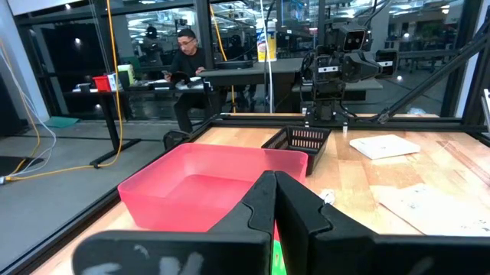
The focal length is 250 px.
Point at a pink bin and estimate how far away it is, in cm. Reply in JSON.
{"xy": [182, 193], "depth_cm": 44.7}
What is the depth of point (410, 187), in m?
0.42
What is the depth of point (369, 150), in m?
0.56
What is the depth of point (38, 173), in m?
2.60
